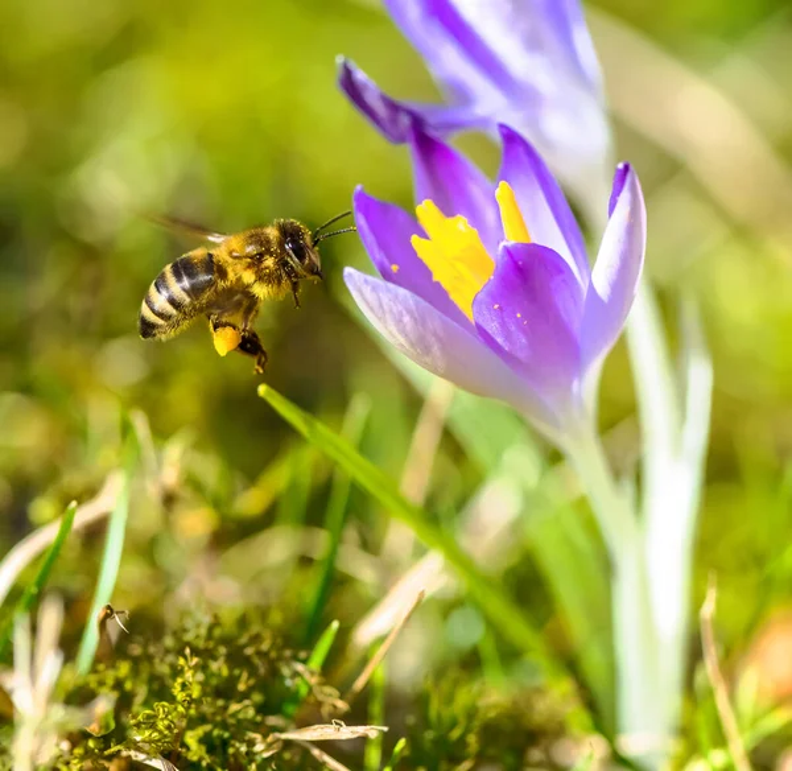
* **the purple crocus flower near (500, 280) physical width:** 0.018 m
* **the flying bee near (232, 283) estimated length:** 0.016 m
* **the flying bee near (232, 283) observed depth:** 0.098 m
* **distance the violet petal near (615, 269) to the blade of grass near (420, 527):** 0.022 m
